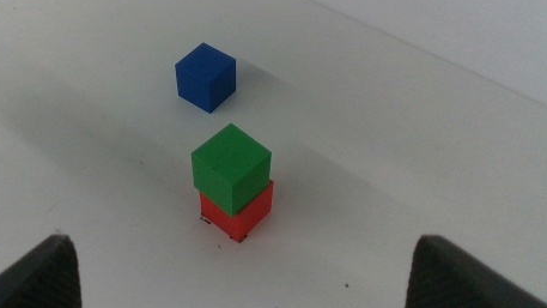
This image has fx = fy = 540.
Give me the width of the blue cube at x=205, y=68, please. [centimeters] 7 cm
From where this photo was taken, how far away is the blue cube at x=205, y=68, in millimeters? 593 mm
